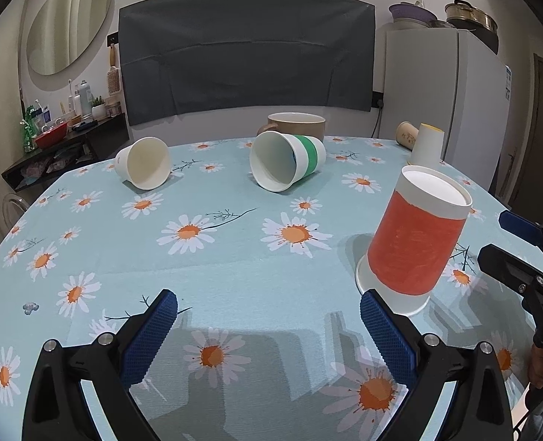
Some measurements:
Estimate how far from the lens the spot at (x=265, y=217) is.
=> ~9.2 inches.
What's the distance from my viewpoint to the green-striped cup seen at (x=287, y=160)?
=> ~11.7 inches.
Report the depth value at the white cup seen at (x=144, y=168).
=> ~11.0 inches.
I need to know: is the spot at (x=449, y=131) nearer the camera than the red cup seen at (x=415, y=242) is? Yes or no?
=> No.
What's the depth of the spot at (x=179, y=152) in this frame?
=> ~16.4 inches.
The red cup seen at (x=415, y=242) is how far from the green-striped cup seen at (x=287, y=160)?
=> ~8.4 inches.
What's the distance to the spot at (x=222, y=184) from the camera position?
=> ~11.7 inches.
